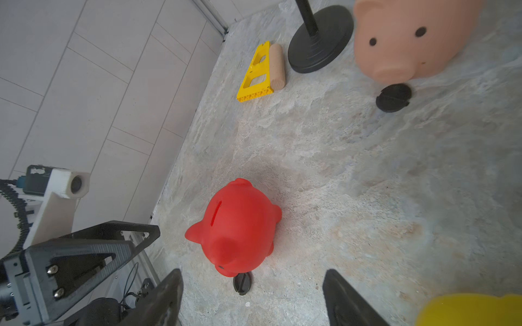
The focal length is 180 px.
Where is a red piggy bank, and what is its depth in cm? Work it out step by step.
Position in the image: (234, 232)
Endpoints: (208, 205), (268, 255)
Size in the image = √((268 - 208)² + (255 - 205)²) = 78 px
True size ≈ 10.4 cm
Depth = focal length · true size / size in the image = 180 · 10.4 / 78 = 24.0 cm
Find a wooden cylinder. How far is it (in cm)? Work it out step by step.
Position in the image: (278, 77)
Endpoints: (275, 43), (278, 90)
Size in the image = √((278 - 275)² + (90 - 43)²) = 47 px
True size ≈ 9.9 cm
Depth = focal length · true size / size in the image = 180 · 9.9 / 47 = 37.9 cm
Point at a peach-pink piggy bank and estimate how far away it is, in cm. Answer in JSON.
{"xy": [410, 34], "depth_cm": 17.1}
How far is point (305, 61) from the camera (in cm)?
33.7
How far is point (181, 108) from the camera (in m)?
0.65
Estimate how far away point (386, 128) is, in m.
0.24
